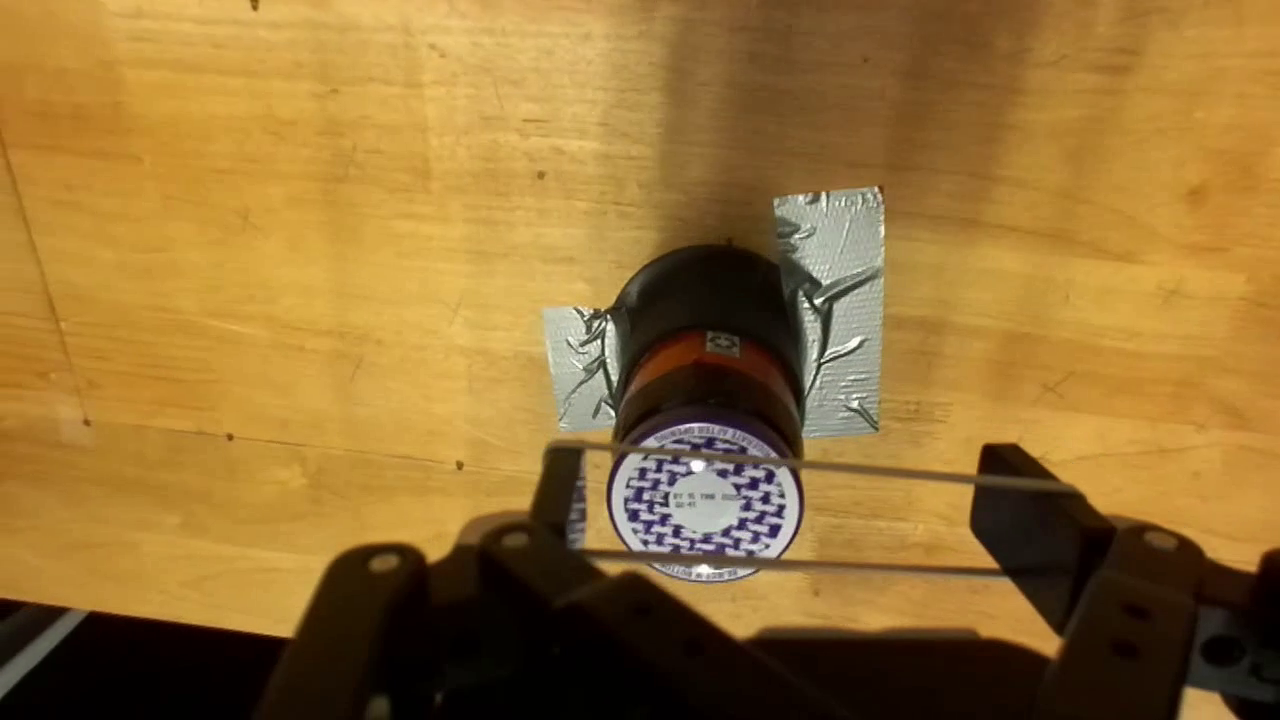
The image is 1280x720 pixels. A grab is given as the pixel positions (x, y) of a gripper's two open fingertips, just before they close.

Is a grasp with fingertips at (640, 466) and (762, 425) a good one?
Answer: No

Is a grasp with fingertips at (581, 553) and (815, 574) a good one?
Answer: No

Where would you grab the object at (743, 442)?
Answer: [[579, 436], [831, 452]]

